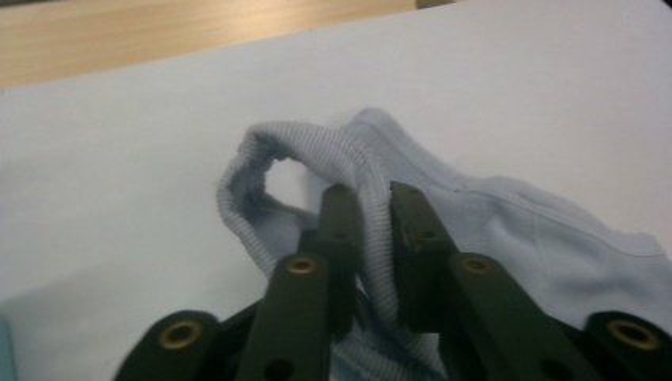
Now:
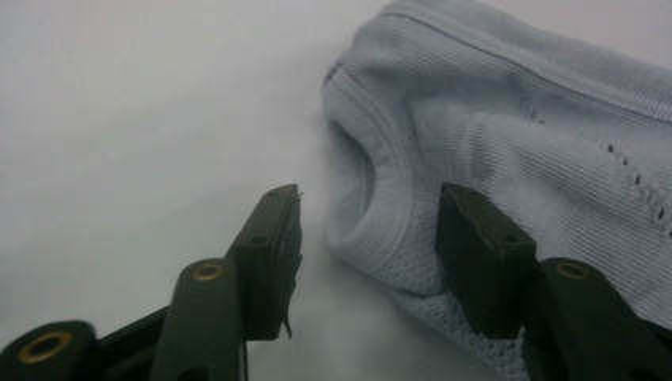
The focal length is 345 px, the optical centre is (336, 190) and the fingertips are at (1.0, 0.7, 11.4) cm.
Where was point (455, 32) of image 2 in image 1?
[391, 143]
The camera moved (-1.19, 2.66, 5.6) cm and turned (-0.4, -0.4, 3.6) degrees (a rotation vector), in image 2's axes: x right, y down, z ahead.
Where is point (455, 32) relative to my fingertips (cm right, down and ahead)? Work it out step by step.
Same point in image 1: (391, 143)
Lens distortion: small
With the camera's turn undone = (391, 143) rotated by (0.4, 0.4, -3.6) degrees = (390, 137)
Disparity in y = 137 - 32 = 105 px
Pixels from centre = 137 - 190 = -53 px
Depth = (focal length * move down - pixels from centre * move ahead) / disparity = (345 * 2.66 - (-53) * 5.6) / 105 = (917.7 - (-296.8)) / 105 = 1214.5 / 105 = 11.6 cm
Right of the camera = (x - centre x) * depth / focal length = (455 - 336) * 11.6 / 345 = 4.0 cm
Down from the camera = (y - centre y) * depth / focal length = (32 - 190) * 11.6 / 345 = -5.3 cm
Offset = (right, down, depth) - fingertips = (4.0, -5.3, 11.6) - (1.0, 0.7, 11.4) = (3.0, -6.0, 0.2) cm
If I closed now, would that point be between the fingertips? no
